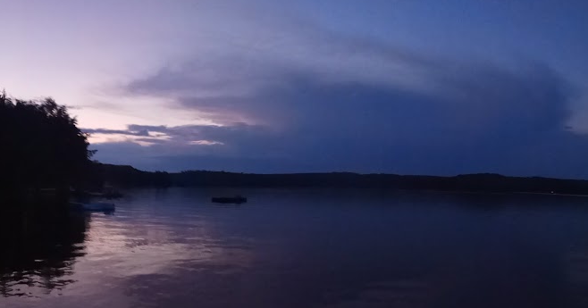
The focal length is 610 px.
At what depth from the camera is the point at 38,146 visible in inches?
2596

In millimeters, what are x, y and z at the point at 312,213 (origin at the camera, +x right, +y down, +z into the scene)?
(2309, 7691, 78497)

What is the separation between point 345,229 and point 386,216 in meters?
22.2

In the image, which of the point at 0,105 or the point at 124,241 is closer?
the point at 124,241

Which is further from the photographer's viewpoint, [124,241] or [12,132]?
[12,132]

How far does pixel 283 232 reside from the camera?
163ft

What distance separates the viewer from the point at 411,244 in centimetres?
4353

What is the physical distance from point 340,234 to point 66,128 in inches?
1698

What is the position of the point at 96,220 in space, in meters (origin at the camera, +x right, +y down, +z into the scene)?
(-17.70, 5.94, 54.12)

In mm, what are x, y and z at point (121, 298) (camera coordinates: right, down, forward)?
(-5905, 4939, 20587)

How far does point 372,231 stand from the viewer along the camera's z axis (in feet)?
174

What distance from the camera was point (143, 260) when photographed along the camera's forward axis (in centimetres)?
2997

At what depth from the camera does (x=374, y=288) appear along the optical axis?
2506 centimetres

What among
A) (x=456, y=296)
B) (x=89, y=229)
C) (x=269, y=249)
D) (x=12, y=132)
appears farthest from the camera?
(x=12, y=132)

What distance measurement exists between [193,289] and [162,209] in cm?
5431

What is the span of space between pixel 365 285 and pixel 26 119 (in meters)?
53.0

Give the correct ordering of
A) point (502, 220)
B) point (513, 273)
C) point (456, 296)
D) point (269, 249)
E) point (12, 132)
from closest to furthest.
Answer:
point (456, 296)
point (513, 273)
point (269, 249)
point (12, 132)
point (502, 220)

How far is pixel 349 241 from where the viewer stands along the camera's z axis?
44.1 meters

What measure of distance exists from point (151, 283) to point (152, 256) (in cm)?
782

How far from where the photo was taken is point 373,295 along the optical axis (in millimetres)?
23648

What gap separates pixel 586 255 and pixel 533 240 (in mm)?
9078

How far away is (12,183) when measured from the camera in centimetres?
6175
